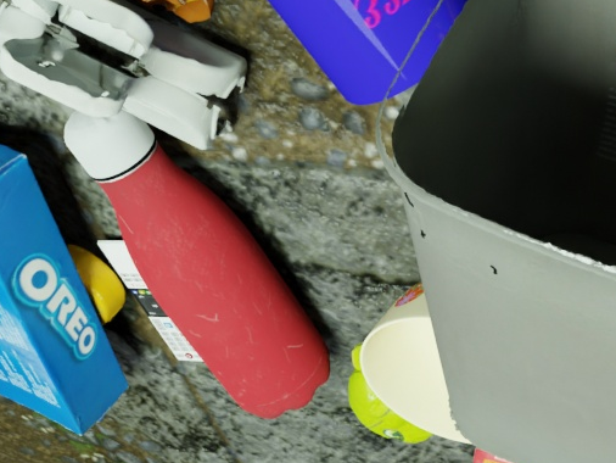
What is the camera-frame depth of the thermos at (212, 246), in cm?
69.6
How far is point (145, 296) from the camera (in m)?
0.79
